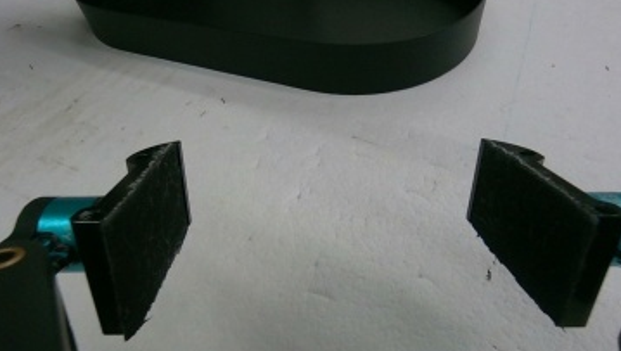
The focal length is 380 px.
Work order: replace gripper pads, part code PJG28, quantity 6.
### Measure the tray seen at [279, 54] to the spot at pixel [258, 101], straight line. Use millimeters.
About 27 millimetres.

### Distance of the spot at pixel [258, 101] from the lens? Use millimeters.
208 millimetres or so.

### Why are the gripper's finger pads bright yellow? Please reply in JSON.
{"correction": "The finger pads are not bright yellow; they are black."}

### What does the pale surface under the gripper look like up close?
It is whitish and slightly bumpy, with small dark specks and scuff marks scattered over it.

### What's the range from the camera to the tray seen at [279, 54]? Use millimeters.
I'd say 200 millimetres.

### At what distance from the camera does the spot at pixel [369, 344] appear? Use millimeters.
About 119 millimetres from the camera.

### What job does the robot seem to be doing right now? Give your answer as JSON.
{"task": "unclear", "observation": "The gripper is open with nothing between its fingers, near a black curved-edge object, so it may be about to pick something up or may have just let go."}

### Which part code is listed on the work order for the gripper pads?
The part code listed is PJG28.

